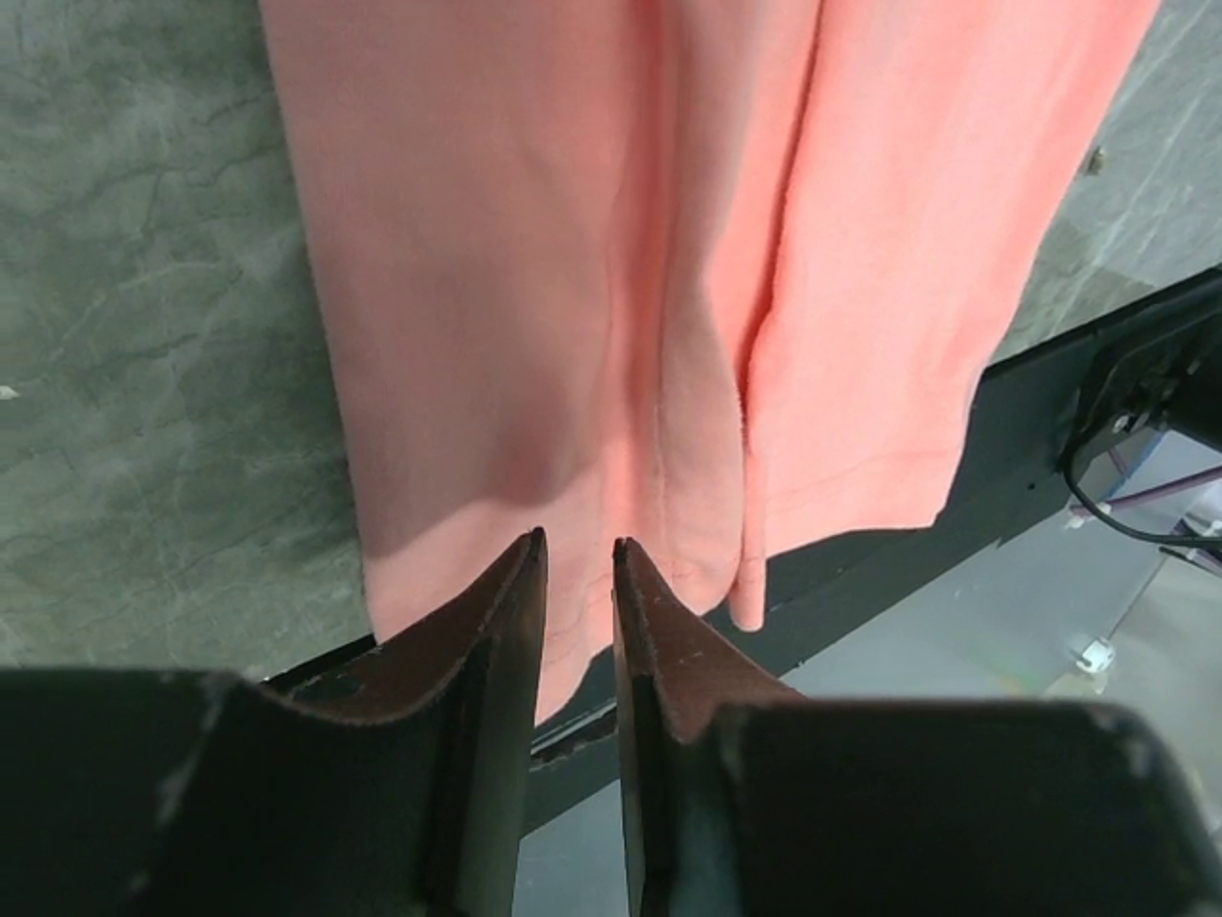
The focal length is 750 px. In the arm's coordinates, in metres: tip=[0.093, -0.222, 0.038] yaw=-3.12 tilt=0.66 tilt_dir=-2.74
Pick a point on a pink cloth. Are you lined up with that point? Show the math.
Pink cloth: pixel (673, 268)
Spot straight below the gripper: (505, 475)
Offset right in the image ~ 0.043 m
Offset up in the image ~ 0.040 m
Image right, in the arm's axes = (cos(yaw), sin(yaw)) = (cos(-3.12), sin(-3.12)) = (-1.000, -0.022)
Image up, in the arm's axes = (-sin(yaw), cos(yaw)) = (0.022, -1.000)
Move = offset right * image right + offset up * image up = 0.043 * (-1.000, -0.022) + 0.040 * (0.022, -1.000) = (-0.042, -0.041) m
Target = tip + move = (0.093, -0.222) + (-0.042, -0.041) = (0.051, -0.263) m
Length of the move = sqrt((-0.042)**2 + (-0.041)**2) = 0.059 m
Lined up (within 0.02 m)? 0.059 >= 0.02, so no
